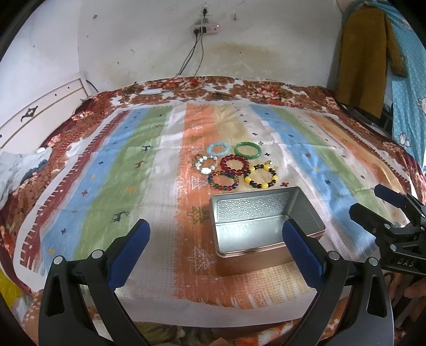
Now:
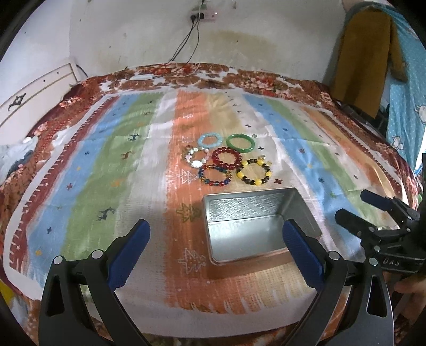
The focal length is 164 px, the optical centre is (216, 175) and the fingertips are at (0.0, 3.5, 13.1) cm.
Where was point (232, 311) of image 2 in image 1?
[239, 306]
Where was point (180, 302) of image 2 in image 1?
[188, 297]
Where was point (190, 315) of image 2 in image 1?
[197, 308]
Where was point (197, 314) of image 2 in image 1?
[204, 307]
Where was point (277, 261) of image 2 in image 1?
[283, 257]
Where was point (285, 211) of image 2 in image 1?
[291, 211]
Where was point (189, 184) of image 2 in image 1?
[199, 189]
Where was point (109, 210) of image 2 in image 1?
[123, 213]
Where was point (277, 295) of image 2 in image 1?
[285, 292]
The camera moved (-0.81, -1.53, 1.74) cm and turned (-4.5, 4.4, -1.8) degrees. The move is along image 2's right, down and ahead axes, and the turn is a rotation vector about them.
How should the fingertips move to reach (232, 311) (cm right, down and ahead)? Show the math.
In image 1: (239, 306)
Lens distortion: too large to triangulate
Estimated depth ≈ 14.6 cm
Right of the camera ≈ 2.0 cm
Down from the camera ≈ 16.2 cm
Offset = (right, down, depth) - fingertips = (2.0, 16.2, 14.6) - (0.0, 3.5, 13.1) = (2.0, 12.7, 1.5) cm
Is that point where the fingertips would close? no
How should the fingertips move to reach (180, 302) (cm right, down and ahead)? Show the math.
In image 1: (188, 297)
Lens distortion: too large to triangulate
Estimated depth ≈ 15.1 cm
Right of the camera ≈ -4.3 cm
Down from the camera ≈ 15.4 cm
Offset = (right, down, depth) - fingertips = (-4.3, 15.4, 15.1) - (0.0, 3.5, 13.1) = (-4.3, 11.9, 2.0) cm
Is that point where the fingertips would close? no
